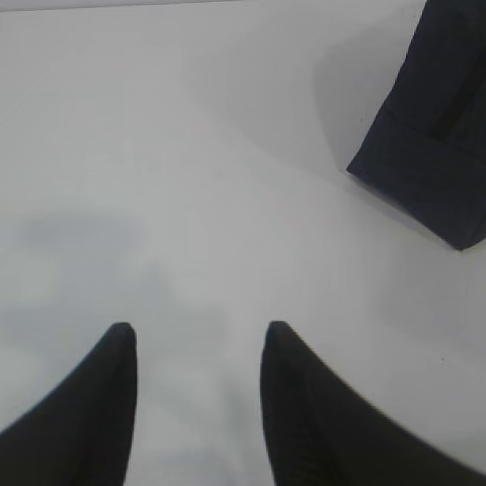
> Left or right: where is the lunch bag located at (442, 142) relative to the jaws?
Right.
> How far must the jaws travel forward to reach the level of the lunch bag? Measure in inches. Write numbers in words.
Ten inches.
